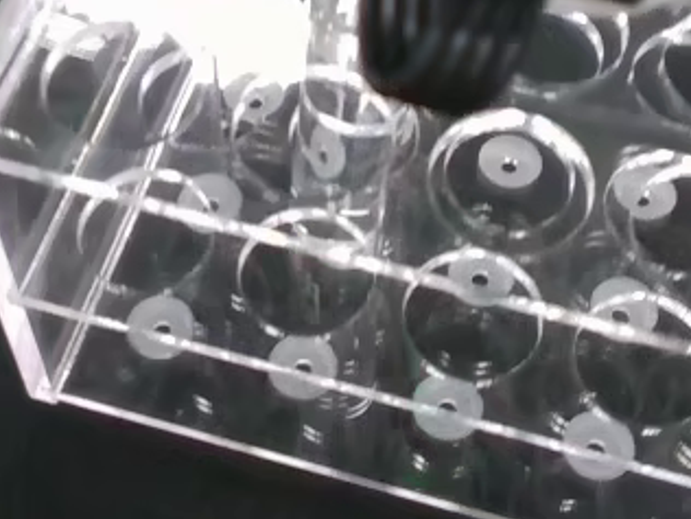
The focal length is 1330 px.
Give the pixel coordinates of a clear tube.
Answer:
(344,128)

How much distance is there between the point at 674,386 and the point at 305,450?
5.9cm

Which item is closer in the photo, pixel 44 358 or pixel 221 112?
pixel 44 358

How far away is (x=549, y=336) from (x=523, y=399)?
12 mm

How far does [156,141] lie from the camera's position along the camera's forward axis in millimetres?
224

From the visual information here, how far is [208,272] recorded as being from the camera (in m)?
0.218

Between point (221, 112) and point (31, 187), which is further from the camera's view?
point (221, 112)

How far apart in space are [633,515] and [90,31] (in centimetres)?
10.7

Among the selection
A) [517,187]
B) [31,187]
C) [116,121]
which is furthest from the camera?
[517,187]

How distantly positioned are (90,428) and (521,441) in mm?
67

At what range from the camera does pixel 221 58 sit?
0.230 metres

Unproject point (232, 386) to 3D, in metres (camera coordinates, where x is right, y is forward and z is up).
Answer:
(-0.018, 0.213, -0.020)

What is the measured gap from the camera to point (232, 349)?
0.212m

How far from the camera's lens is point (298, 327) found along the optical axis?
215mm

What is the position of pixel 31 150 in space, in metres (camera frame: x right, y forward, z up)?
(-0.039, 0.166, 0.014)

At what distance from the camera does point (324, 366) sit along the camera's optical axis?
21.2cm

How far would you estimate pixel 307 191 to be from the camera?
219mm

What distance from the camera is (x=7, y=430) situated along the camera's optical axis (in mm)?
208
